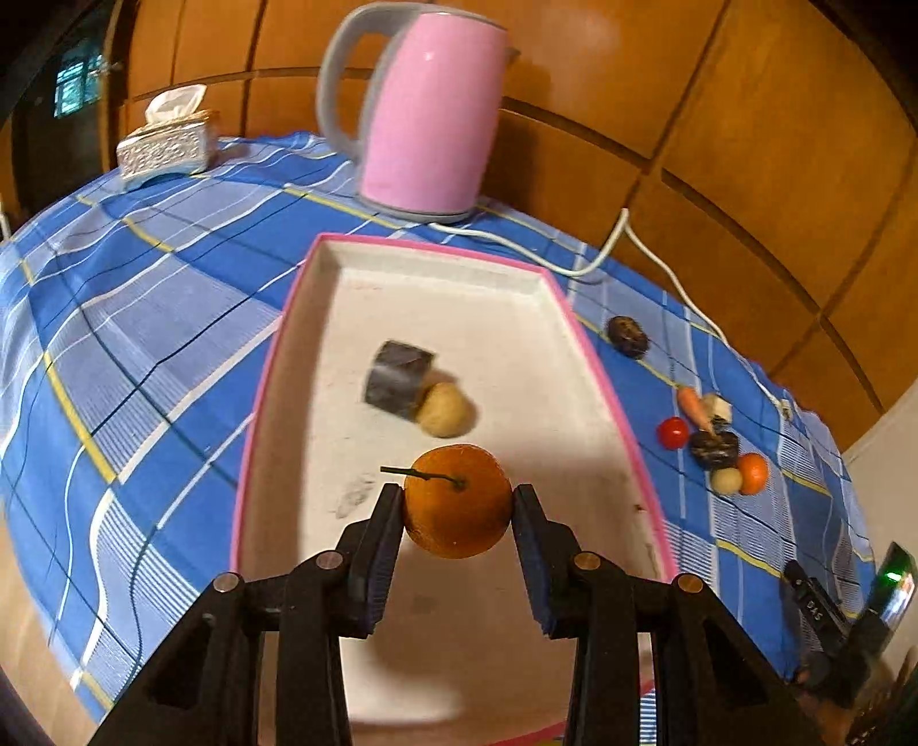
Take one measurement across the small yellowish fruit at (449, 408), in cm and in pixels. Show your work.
Actual size ≈ 2.7 cm
Edges: (436, 437), (460, 388)
Apparent size = √((460 − 436)² + (437 − 388)²) = 55 px
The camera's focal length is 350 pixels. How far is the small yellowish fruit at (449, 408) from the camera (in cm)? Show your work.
Distance from the camera = focal length × actual size ÷ apparent size = 350 × 2.7 ÷ 55 = 17.2 cm
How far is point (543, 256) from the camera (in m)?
0.369
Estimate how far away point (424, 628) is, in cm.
12.3
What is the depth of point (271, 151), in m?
0.423
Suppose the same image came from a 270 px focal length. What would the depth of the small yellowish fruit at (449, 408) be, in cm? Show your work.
Distance from the camera = focal length × actual size ÷ apparent size = 270 × 2.7 ÷ 55 = 13.3 cm
